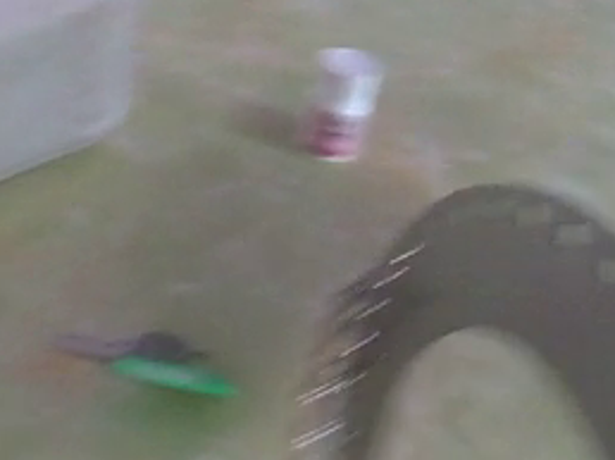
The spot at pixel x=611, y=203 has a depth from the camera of 509 mm.
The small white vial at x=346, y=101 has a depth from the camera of 460 mm.
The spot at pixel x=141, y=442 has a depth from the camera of 338 mm.
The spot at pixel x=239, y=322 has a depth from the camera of 392 mm.
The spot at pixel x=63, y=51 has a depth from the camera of 398 mm.
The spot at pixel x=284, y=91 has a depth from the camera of 521 mm.
